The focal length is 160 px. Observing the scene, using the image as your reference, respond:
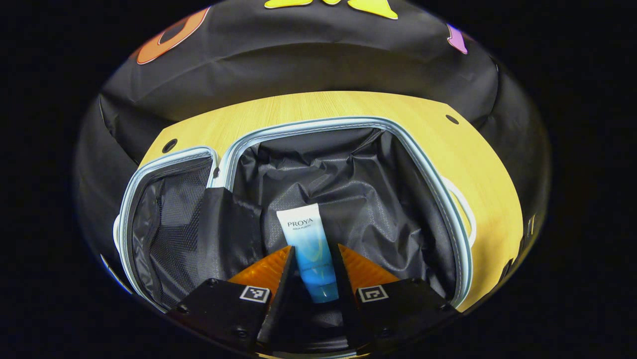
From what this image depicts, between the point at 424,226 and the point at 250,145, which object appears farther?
the point at 250,145

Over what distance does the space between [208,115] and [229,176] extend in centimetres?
35.6

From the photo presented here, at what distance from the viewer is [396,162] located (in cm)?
17.9

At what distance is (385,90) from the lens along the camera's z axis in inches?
15.02

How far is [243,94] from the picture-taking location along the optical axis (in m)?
0.336

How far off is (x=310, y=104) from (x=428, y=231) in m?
0.361

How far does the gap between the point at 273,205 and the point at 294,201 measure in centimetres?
2.5

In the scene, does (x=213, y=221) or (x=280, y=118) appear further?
(x=280, y=118)

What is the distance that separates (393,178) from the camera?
18.8 cm

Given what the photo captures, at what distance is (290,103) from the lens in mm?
342

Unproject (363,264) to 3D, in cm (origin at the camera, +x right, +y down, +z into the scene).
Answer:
(3.4, 6.9, 10.1)

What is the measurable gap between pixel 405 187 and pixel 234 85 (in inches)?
17.89

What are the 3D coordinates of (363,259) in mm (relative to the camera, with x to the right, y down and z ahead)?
(36, 68, 108)

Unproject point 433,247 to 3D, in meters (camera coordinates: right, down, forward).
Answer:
(0.120, 0.076, 0.120)

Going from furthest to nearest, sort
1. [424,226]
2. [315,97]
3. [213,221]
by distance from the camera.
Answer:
[315,97]
[424,226]
[213,221]

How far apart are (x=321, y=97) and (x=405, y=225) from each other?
372mm

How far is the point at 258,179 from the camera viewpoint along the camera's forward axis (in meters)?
0.201

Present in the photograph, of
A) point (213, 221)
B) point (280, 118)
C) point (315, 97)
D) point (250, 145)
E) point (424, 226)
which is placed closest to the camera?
point (213, 221)

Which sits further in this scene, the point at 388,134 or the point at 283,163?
the point at 283,163

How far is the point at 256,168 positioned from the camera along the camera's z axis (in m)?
0.202

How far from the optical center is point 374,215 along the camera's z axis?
0.582 feet

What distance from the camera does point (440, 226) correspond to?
0.116 meters

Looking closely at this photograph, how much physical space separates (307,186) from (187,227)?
6.41 inches
